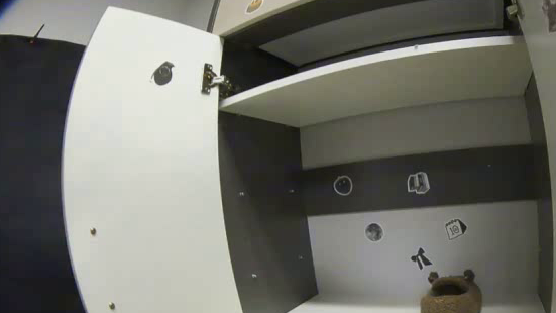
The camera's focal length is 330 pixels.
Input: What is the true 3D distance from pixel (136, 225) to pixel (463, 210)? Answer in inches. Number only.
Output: 22.4
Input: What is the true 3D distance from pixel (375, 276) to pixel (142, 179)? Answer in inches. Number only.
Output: 20.5
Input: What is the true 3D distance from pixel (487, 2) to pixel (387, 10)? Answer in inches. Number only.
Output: 7.1
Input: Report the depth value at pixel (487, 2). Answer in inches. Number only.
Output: 17.0
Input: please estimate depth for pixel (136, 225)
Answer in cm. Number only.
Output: 38.8
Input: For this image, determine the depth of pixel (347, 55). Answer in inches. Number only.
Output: 28.5
